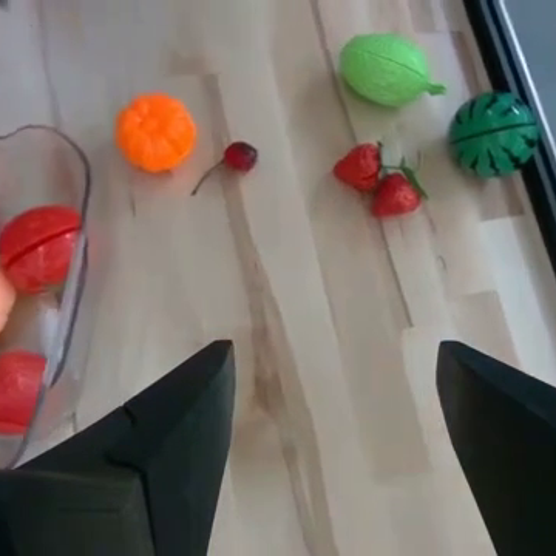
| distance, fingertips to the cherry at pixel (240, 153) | 26.9 centimetres |
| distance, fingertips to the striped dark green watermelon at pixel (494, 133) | 29.6 centimetres |
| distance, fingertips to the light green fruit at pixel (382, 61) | 30.9 centimetres |
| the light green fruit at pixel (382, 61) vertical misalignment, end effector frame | up 7.4 centimetres |
